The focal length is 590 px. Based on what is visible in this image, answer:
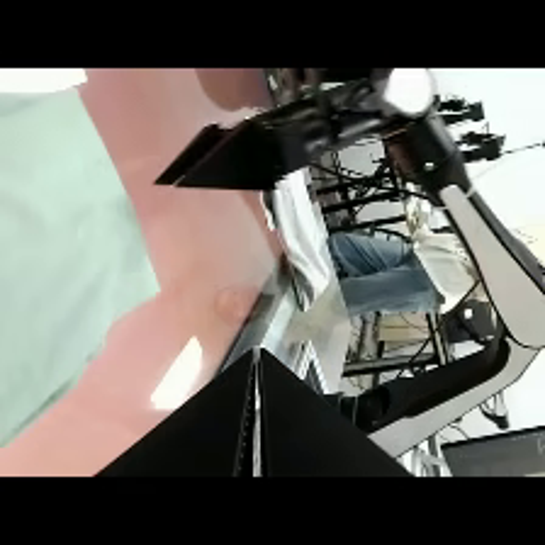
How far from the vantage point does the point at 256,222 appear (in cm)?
89.1

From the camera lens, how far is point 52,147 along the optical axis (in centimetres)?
45.9

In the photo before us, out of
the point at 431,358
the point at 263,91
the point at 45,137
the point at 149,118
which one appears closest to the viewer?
the point at 45,137

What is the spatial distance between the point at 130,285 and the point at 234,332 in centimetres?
24.5

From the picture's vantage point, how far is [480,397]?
71.3 centimetres

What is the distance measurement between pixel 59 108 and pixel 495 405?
344.8cm

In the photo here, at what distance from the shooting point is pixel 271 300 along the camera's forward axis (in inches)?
35.45

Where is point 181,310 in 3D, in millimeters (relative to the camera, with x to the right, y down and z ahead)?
(-79, 31, 638)

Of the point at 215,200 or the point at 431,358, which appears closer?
the point at 215,200

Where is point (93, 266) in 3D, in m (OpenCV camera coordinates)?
(-0.135, -0.013, 0.492)

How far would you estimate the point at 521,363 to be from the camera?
2.246 feet

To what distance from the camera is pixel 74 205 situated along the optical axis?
1.561 feet

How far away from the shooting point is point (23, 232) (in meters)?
0.41

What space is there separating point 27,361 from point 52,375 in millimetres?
31

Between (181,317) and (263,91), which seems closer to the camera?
(181,317)

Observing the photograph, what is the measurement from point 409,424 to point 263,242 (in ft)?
1.14

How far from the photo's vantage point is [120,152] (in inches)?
22.02

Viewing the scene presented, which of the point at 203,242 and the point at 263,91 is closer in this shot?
the point at 203,242

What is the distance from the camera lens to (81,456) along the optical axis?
45.8cm

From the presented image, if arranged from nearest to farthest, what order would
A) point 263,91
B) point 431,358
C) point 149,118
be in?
point 149,118 → point 263,91 → point 431,358

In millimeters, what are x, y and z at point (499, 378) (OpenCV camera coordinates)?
(292, 115, 694)

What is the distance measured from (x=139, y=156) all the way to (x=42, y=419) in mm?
286

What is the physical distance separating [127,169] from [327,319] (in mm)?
684
